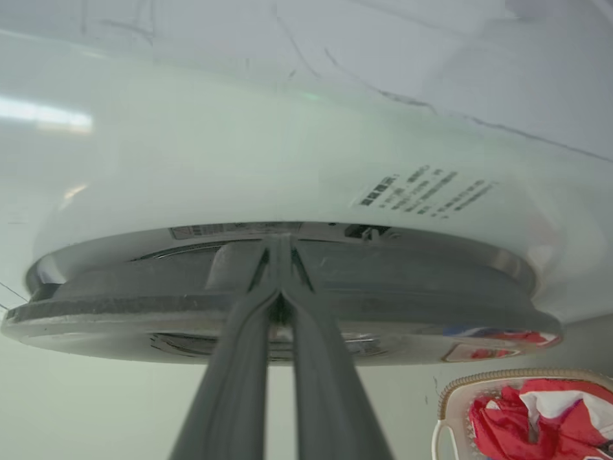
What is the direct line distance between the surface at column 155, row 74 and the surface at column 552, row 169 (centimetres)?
15.5 centimetres
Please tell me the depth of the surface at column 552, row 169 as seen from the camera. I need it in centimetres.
14.0 centimetres
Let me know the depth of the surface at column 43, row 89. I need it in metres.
0.082 metres
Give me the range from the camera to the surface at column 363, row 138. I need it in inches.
4.5 inches
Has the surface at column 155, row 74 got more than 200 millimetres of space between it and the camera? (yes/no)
No
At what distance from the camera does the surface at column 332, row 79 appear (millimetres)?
98 millimetres
